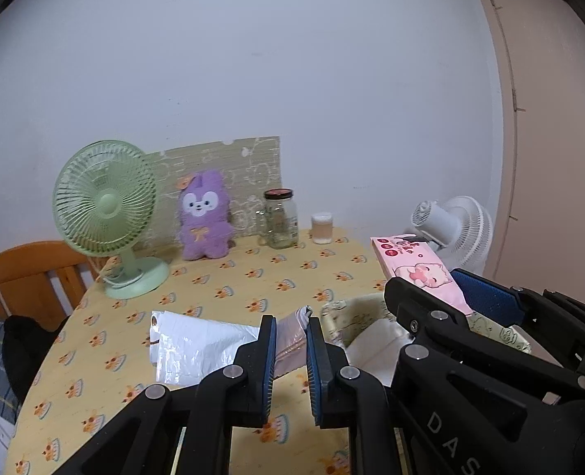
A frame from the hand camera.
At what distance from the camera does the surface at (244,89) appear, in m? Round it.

0.59 m from the camera.

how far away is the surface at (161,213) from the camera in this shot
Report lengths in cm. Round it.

Roughly 64 cm from the viewpoint.

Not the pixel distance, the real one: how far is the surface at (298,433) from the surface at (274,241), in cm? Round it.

~48 cm

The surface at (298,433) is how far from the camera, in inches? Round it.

The camera is 8 in from the surface at (298,433).

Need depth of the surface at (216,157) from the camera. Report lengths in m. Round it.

That's 0.64 m.

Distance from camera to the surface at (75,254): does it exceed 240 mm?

yes

